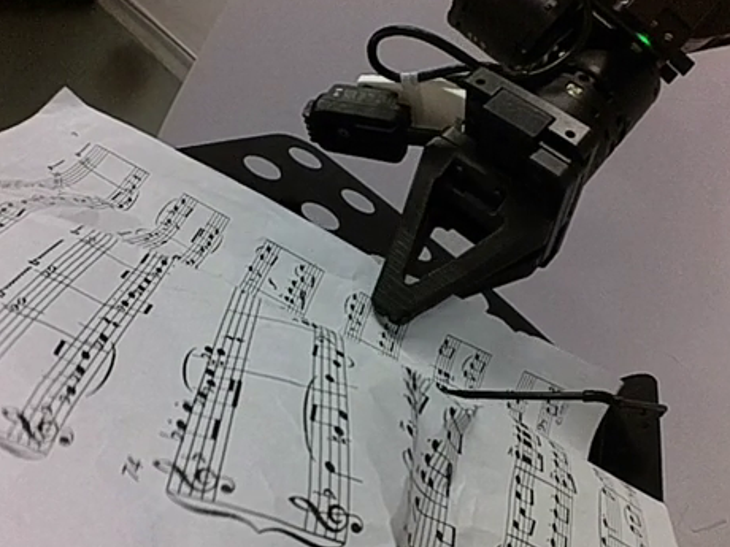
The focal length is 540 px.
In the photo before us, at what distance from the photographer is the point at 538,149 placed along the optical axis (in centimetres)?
20.4

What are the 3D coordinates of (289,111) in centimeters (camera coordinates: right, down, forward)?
(-8.6, -18.2, 58.7)

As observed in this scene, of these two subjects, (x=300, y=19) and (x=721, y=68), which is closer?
(x=721, y=68)

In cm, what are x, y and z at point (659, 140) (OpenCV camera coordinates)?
(27.3, -12.8, 44.4)

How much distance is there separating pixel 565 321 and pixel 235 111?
0.45 meters

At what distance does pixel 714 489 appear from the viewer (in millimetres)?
501

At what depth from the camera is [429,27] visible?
494 mm

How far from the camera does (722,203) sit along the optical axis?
0.43 metres

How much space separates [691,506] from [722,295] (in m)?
0.27

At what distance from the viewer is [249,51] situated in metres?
0.59

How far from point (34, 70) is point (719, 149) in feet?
4.43

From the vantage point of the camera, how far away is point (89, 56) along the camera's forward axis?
1.20 metres

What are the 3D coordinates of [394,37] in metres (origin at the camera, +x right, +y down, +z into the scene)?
(0.027, -0.239, 0.512)

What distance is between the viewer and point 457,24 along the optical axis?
284mm

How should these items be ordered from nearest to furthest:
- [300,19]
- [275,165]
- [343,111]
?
1. [343,111]
2. [275,165]
3. [300,19]

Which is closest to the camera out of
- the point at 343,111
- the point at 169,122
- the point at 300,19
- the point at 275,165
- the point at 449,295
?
the point at 449,295

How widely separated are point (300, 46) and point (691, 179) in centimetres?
42.5

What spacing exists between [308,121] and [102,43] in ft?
4.30

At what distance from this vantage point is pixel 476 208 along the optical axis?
0.23 metres

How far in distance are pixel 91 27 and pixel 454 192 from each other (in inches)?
57.78

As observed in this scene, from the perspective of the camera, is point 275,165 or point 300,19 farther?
point 300,19

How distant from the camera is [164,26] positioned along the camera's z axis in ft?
4.08

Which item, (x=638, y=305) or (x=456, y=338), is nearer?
(x=456, y=338)
